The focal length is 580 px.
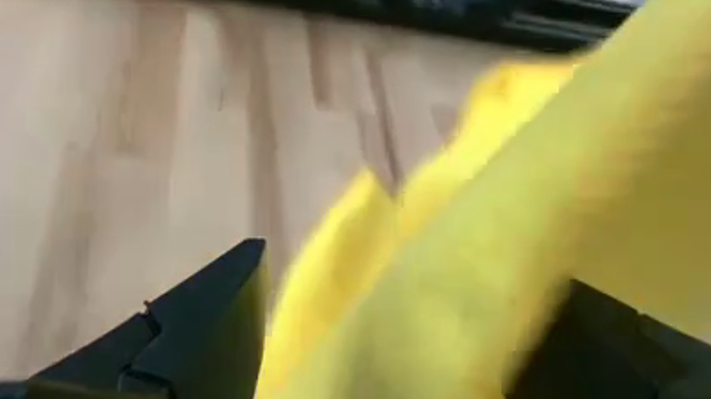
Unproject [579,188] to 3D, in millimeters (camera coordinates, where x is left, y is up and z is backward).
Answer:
(-35, 2, -94)

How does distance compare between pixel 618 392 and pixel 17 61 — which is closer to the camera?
pixel 618 392

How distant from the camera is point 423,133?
0.393 meters

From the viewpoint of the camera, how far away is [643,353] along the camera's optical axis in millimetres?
67

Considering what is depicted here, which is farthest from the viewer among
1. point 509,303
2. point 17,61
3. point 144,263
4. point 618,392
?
point 17,61

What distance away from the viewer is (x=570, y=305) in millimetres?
81

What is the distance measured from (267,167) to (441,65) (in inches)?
7.02

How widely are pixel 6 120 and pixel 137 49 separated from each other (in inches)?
3.65

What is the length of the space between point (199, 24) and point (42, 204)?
0.562 ft

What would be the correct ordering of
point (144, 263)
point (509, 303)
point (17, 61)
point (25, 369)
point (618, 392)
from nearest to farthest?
point (618, 392), point (509, 303), point (25, 369), point (144, 263), point (17, 61)

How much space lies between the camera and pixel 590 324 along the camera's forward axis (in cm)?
7.4

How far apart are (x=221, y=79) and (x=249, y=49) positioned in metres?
0.038

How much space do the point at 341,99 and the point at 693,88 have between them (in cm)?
30.4

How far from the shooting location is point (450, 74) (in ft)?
1.438

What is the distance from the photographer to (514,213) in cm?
9.6

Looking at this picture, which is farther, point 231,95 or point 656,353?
point 231,95

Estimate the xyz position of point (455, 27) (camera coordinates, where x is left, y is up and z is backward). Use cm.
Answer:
(-7.9, 13.8, -46.0)

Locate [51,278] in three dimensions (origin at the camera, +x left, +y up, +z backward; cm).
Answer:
(14.0, -3.6, -26.1)

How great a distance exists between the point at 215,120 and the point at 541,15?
1.032 feet

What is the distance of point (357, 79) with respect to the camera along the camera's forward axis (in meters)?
0.402

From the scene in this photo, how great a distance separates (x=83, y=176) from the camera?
0.965ft

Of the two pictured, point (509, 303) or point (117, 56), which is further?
point (117, 56)

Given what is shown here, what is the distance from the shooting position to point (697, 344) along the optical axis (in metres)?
0.069
